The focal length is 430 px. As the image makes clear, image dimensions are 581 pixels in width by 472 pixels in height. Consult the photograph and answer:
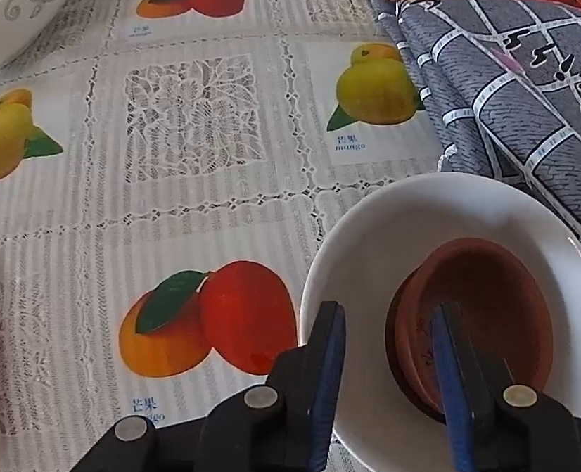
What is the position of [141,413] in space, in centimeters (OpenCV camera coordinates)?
(-7.0, 7.8, 17.5)

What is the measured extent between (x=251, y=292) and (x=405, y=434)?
0.311ft

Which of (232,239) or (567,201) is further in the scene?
(232,239)

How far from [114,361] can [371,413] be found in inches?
4.67

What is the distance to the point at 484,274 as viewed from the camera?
15.3 centimetres

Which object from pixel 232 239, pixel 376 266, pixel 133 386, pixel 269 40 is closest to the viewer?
pixel 376 266

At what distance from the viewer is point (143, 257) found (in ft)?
0.671

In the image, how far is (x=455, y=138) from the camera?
215mm

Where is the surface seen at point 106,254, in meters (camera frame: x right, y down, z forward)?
(-0.093, 0.010, 0.204)

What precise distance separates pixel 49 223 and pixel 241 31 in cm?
17.5

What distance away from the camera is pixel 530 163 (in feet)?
0.574

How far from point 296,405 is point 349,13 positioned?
0.290 m

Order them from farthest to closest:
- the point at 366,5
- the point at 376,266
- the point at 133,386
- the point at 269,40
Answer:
the point at 366,5 → the point at 269,40 → the point at 133,386 → the point at 376,266

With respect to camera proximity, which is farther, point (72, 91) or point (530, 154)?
point (72, 91)

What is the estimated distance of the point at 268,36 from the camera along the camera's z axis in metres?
0.267

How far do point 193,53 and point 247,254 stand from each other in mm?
143

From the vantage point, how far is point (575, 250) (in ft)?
0.486

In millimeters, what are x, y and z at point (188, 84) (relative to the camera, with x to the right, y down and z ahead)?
(-65, -89, 248)

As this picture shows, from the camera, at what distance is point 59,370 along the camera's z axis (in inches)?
7.06

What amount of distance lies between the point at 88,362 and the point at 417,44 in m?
0.249

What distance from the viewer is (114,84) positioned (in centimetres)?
24.8

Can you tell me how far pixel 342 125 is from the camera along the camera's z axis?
242 millimetres

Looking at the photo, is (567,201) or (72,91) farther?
(72,91)
